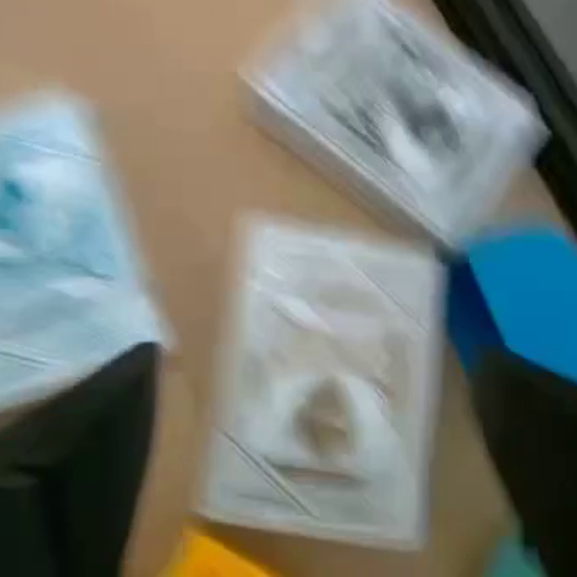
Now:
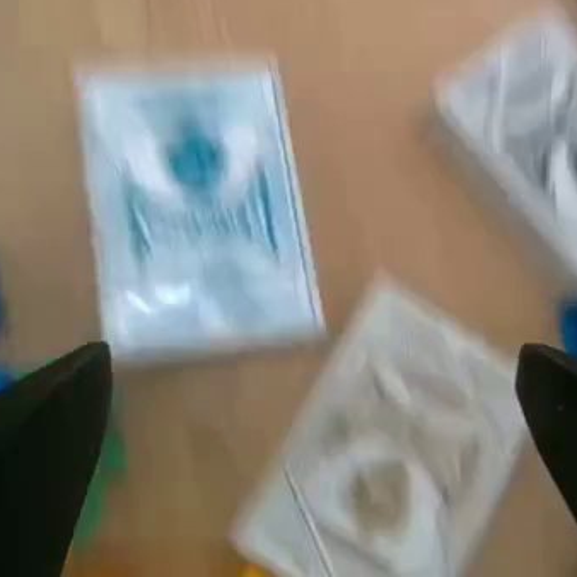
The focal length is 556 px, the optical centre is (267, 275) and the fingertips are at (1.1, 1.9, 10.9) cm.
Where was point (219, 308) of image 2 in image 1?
[57, 344]
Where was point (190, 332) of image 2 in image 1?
[30, 375]
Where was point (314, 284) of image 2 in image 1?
[159, 298]
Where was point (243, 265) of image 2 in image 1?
[78, 296]
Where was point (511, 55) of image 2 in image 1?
[311, 19]
